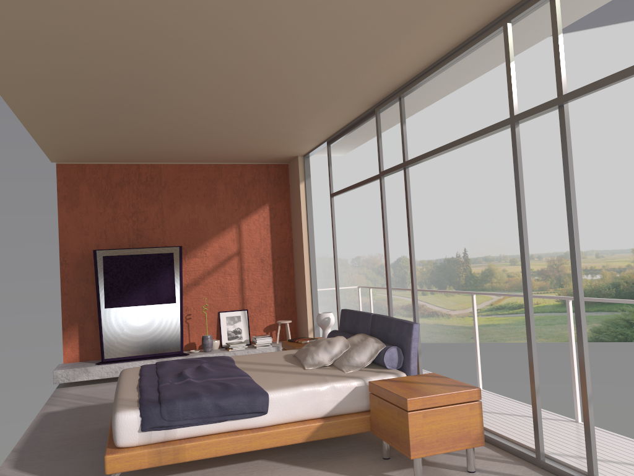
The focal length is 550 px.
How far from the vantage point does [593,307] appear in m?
22.1

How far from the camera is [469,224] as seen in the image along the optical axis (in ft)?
78.6

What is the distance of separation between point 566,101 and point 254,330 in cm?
633

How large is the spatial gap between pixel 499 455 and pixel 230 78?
377 centimetres

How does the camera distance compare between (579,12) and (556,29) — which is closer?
(556,29)

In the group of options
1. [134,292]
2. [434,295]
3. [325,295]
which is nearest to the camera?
[134,292]

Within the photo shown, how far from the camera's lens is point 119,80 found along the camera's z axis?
4.77 meters

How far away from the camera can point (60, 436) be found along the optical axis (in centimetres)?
517

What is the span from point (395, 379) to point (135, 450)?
1911 mm

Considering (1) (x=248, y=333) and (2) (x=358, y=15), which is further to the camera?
(1) (x=248, y=333)

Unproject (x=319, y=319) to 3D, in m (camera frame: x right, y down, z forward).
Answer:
(0.03, 0.93, 6.25)

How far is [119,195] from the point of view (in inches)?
323

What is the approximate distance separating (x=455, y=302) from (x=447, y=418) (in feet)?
69.5

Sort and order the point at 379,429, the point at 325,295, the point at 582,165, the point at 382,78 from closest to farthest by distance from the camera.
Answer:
the point at 379,429 → the point at 382,78 → the point at 582,165 → the point at 325,295

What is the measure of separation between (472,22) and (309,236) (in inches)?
192

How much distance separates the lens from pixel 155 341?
777 cm

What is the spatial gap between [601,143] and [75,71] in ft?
73.3

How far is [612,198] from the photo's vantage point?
72.1 ft

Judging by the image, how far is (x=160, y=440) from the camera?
3764 millimetres

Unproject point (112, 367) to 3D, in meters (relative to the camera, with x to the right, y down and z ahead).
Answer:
(-2.78, 1.77, 7.48)

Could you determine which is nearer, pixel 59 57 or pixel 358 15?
pixel 358 15

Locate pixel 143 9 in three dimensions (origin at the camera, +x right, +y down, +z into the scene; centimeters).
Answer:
(-111, -146, 351)

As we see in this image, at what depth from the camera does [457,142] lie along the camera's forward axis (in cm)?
452
